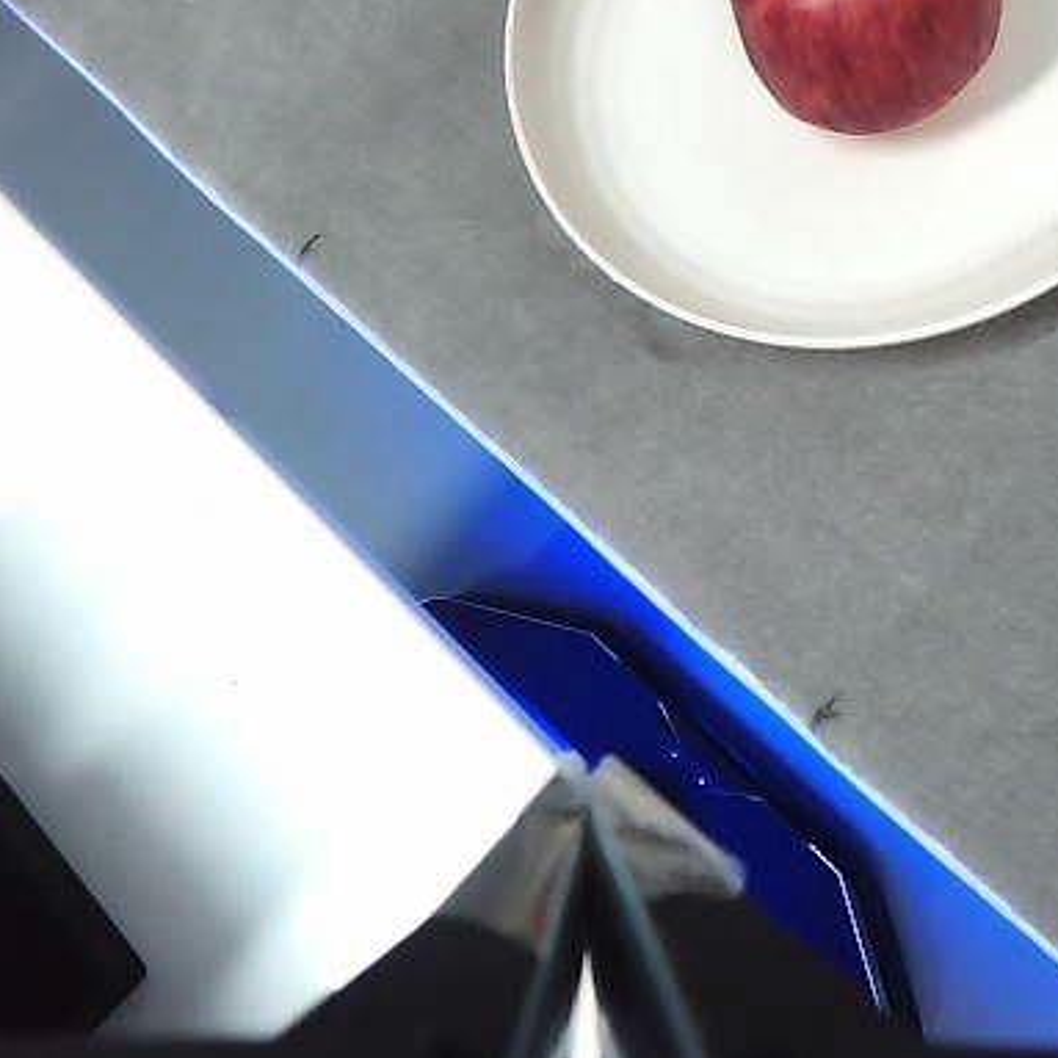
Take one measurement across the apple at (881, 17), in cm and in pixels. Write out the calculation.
Physical size ≈ 6.6 cm
Edges: (736, 17), (998, 17)
Size in pixels = 998 - 736 = 262 px
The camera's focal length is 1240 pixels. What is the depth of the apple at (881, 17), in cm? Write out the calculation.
Distance = focal length * physical size / size in pixels = 1240 * 6.6 / 262 = 31.2 cm
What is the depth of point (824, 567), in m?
0.341
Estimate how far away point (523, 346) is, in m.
0.377
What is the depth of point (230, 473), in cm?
39.3
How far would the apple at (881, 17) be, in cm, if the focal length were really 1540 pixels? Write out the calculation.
Distance = focal length * physical size / size in pixels = 1540 * 6.6 / 262 = 38.8 cm
